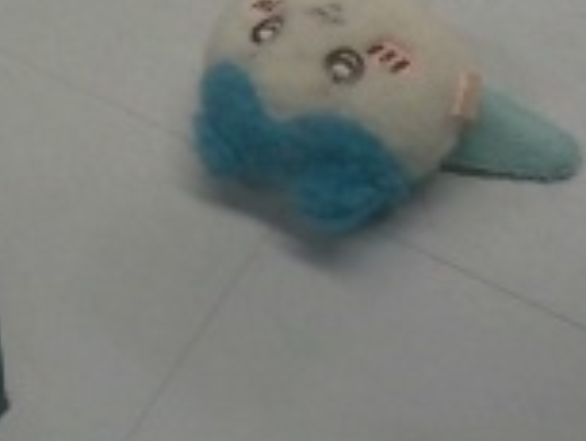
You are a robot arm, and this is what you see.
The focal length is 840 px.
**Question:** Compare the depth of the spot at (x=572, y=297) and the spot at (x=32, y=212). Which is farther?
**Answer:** The spot at (x=32, y=212)

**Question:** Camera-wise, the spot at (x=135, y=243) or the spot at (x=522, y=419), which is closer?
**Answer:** The spot at (x=522, y=419)

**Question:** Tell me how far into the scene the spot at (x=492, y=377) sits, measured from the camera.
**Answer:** 17.1 cm

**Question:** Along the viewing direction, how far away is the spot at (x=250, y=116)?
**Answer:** 18.0 cm

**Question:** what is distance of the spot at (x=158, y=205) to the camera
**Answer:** 20.6 cm

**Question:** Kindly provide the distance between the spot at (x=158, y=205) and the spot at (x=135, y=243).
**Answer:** 1.1 cm

